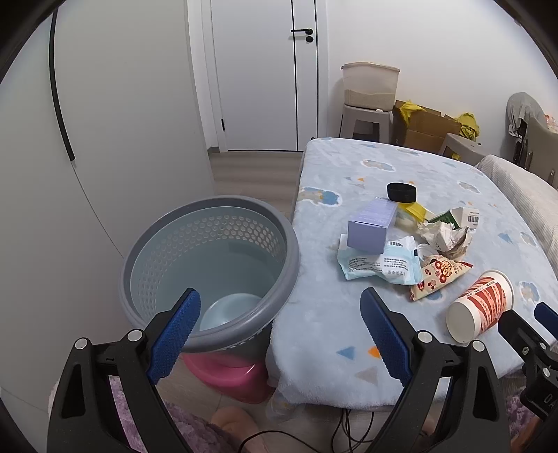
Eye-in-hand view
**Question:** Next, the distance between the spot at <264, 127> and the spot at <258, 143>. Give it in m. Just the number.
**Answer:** 0.151

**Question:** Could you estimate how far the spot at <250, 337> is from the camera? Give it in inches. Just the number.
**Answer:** 8.1

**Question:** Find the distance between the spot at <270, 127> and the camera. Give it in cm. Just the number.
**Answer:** 153.1

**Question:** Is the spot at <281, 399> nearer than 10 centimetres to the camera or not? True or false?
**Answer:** false

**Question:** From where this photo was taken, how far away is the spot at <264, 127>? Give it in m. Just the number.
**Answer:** 1.540

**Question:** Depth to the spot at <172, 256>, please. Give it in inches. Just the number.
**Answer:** 14.5

